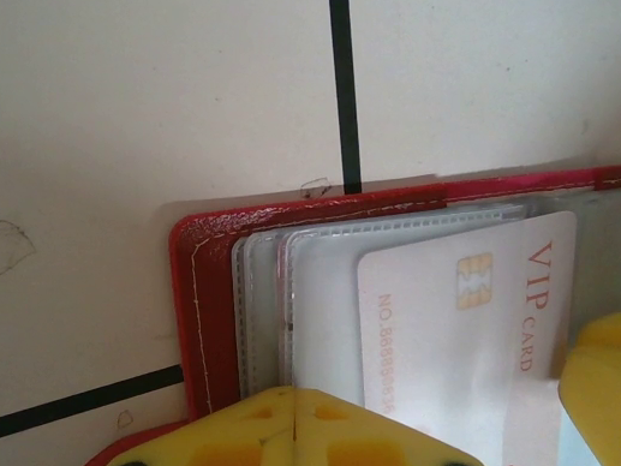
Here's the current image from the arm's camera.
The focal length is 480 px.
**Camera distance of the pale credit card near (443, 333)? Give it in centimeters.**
10.2

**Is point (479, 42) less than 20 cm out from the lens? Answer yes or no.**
yes

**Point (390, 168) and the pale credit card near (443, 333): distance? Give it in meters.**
0.036

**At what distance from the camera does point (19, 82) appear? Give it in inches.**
2.7

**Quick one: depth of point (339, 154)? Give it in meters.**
0.092

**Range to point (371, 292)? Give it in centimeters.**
9.3

